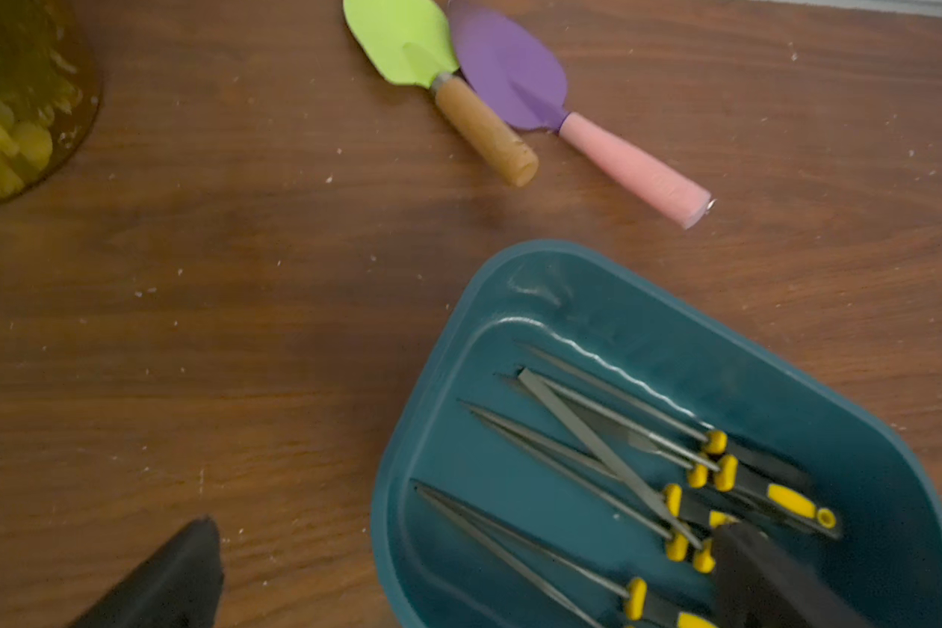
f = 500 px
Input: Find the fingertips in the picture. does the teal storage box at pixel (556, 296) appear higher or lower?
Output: The teal storage box at pixel (556, 296) is higher in the picture.
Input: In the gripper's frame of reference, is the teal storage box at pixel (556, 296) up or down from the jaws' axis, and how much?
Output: The up/down move of the end effector in its own frame that lines it up with the teal storage box at pixel (556, 296) is 2.1in down.
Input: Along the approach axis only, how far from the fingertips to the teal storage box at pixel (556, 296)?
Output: Along where the gripper points, the separation between its tips and the teal storage box is 6.3in.
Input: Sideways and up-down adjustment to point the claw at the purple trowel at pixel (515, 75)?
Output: Relative to where the gripper currently aims, the purple trowel lies 1.6in to the right and 1.1in up.
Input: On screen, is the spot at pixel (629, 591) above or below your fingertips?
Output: In the image, the spot at pixel (629, 591) is below the fingertips.
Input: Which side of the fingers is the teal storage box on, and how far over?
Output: For the fingers to line up with the teal storage box, the hand should shift 2.0in to the right.
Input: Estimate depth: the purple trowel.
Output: The estimated depth of the purple trowel from the camera is 13.9in.
